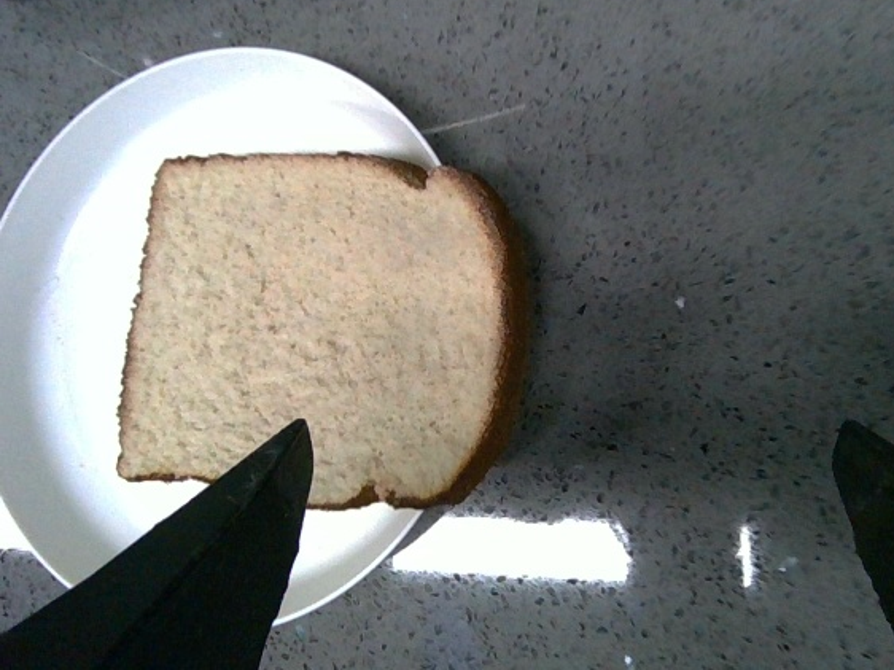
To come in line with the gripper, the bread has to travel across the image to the right.
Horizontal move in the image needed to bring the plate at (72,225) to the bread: right.
